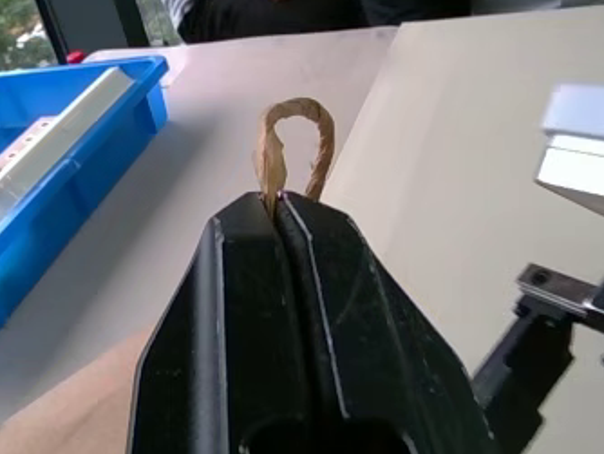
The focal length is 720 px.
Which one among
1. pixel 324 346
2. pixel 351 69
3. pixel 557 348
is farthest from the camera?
pixel 351 69

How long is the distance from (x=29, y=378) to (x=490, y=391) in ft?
0.954

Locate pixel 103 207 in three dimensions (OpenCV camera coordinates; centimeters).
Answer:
(-15.2, -1.5, 53.8)

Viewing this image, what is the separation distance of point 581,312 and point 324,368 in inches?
6.03

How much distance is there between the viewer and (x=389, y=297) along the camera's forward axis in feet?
0.241

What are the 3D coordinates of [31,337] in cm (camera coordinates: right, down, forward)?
(-16.8, 6.9, 43.2)

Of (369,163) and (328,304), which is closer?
(328,304)

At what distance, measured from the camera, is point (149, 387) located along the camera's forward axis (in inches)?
2.54

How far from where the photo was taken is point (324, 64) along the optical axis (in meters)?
0.691

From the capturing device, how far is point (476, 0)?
92.1cm

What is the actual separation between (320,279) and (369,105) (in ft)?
1.735

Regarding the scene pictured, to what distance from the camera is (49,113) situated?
0.668 m

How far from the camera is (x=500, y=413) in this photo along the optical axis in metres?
0.206

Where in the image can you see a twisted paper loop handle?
(295, 145)

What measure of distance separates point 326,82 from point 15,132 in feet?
1.014

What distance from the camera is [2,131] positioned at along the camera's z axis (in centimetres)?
69.0

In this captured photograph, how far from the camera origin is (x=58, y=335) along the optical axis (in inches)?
16.89
